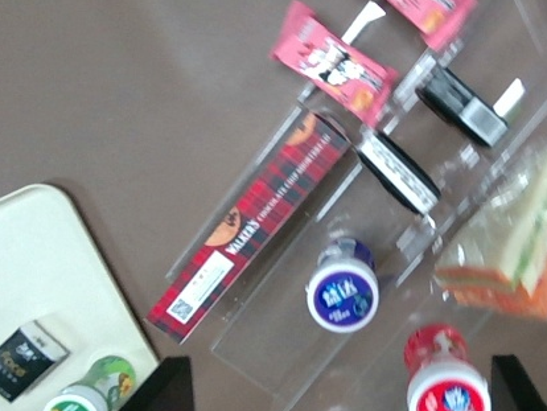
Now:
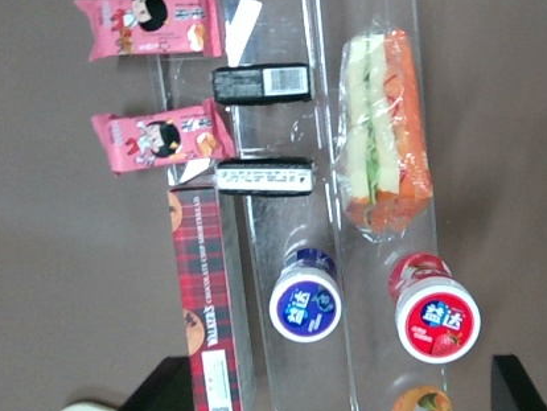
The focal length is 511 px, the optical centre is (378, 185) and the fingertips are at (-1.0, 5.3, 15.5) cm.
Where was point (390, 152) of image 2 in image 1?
[542, 258]
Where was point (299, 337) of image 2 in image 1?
[316, 315]
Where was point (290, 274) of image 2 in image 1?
[353, 262]
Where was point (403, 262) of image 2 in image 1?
[437, 328]
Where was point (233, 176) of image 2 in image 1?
[379, 151]
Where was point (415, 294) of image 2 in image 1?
[453, 371]
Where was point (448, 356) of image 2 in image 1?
out of view
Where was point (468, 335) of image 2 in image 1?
out of view
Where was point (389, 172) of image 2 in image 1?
[533, 273]
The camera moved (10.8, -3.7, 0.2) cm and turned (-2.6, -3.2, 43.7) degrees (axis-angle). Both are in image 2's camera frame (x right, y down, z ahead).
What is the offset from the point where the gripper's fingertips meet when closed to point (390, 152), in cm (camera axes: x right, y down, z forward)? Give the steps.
In image 1: (542, 258)
Lens distortion: small
Without the rotation = (542, 258) rotated by (2.6, 3.2, -43.7) degrees = (568, 91)
Shift in x = 568 − 390 = 178 px
Pixels from centre = 568 − 378 = 190 px
Depth = (focal length × move right − pixels from centre × move ahead) ÷ shift = (511 × 10.8 − 190 × 0.2) ÷ 178 = (5518.8 − 38) ÷ 178 = 5480.8 ÷ 178 = 30.8 cm
Right of the camera = (x − centre x) × depth ÷ focal length = (390 − 378) × 30.8 ÷ 511 = 0.7 cm
Down from the camera = (y − centre y) × depth ÷ focal length = (152 − 185) × 30.8 ÷ 511 = -2.0 cm
Offset = (right, down, depth) − fingertips = (0.7, -2.0, 30.8) − (-1.0, 5.3, 15.5) = (1.7, -7.3, 15.3) cm
Between the fingers? no
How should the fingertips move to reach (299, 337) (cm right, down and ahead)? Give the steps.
In image 1: (316, 315)
Lens distortion: small
Without the rotation = (316, 315) rotated by (2.6, 3.2, -43.7) degrees = (440, 289)
Shift in x = 440 − 299 = 141 px
Pixels from centre = 440 − 378 = 62 px
Depth = (focal length × move right − pixels from centre × move ahead) ÷ shift = (511 × 10.8 − 62 × 0.2) ÷ 141 = (5518.8 − 12.4) ÷ 141 = 5506.4 ÷ 141 = 39.1 cm
Right of the camera = (x − centre x) × depth ÷ focal length = (299 − 378) × 39.1 ÷ 511 = -6.0 cm
Down from the camera = (y − centre y) × depth ÷ focal length = (337 − 185) × 39.1 ÷ 511 = 11.6 cm
Offset = (right, down, depth) − fingertips = (-6.0, 11.6, 39.1) − (-1.0, 5.3, 15.5) = (-5.0, 6.3, 23.6) cm
Between the fingers? no
